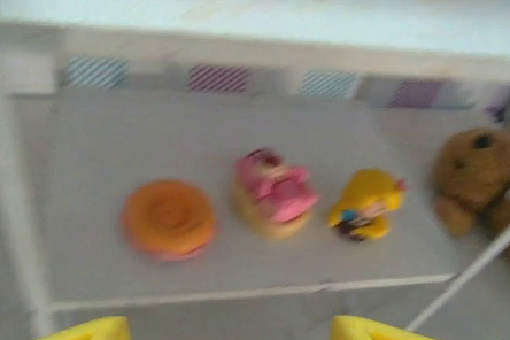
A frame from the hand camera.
Q1. Swinging the camera left or right: which one points it more away from the yellow duck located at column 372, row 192?
A1. left

Q2. Between the claim that the orange disc is further left than the yellow duck and the claim that the yellow duck is further left than the orange disc, which is correct, the second claim or the first claim?
A2. the first claim

Q3. After spinning the image half a turn, is the orange disc on the left-hand side?
A3. no

